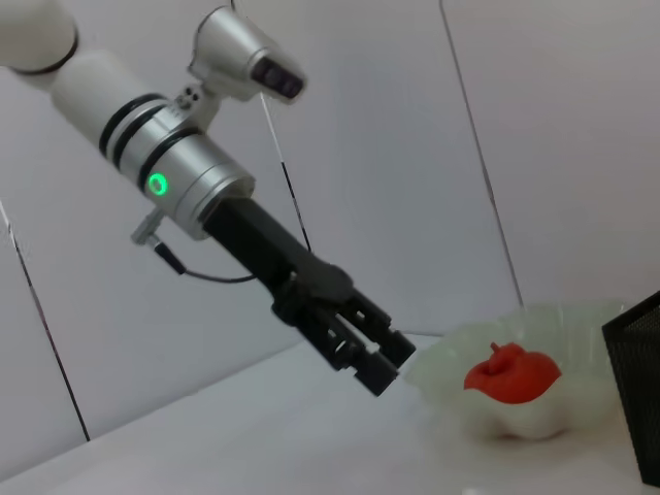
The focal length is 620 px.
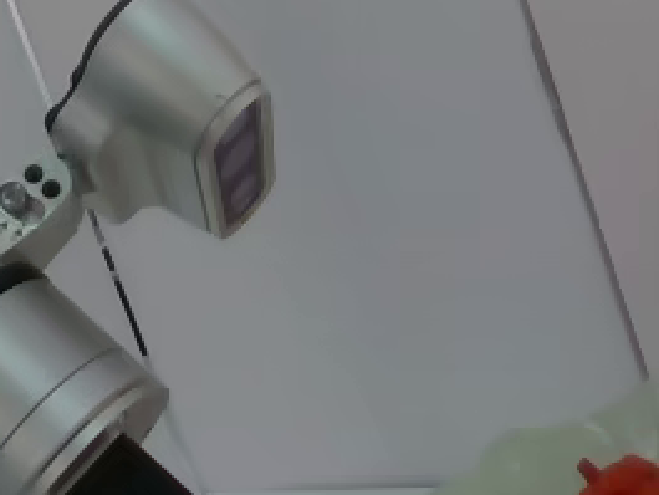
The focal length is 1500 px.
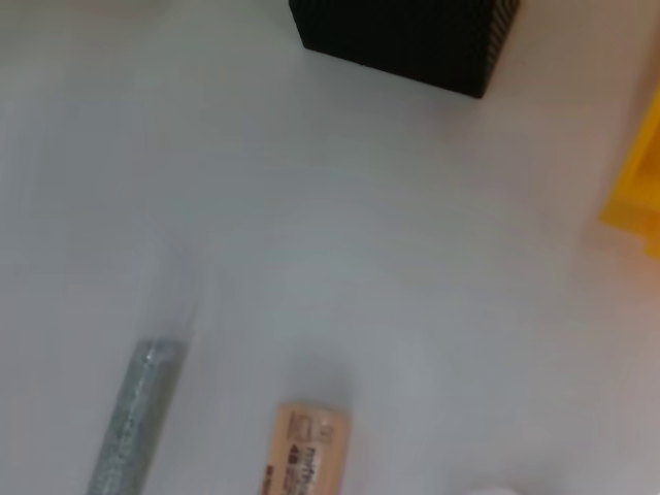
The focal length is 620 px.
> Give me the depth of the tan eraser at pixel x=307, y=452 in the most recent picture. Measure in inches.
7.2 in.
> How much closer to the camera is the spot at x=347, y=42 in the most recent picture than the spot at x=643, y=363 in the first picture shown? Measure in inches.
6.1 in.
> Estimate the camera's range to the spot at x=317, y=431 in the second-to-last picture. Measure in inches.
35.8 in.
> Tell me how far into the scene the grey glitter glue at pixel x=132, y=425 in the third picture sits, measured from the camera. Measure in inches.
7.6 in.
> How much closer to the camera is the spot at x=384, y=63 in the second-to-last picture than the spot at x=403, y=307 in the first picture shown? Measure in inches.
5.0 in.
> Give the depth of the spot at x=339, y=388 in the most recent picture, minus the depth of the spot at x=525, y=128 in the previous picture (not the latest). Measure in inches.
-20.1 in.
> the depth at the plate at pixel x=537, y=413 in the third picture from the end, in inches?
17.8 in.
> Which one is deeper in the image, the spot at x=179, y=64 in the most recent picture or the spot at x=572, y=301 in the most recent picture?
The spot at x=179, y=64 in the most recent picture.
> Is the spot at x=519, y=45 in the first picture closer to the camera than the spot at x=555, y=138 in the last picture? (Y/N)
N.
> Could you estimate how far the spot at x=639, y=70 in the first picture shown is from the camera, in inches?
20.4 in.
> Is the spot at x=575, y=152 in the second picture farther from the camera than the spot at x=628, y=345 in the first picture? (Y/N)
Y.
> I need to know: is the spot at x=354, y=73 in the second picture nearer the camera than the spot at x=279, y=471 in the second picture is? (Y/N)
Y.
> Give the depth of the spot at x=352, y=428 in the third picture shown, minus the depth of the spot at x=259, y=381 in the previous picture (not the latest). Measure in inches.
-29.3 in.
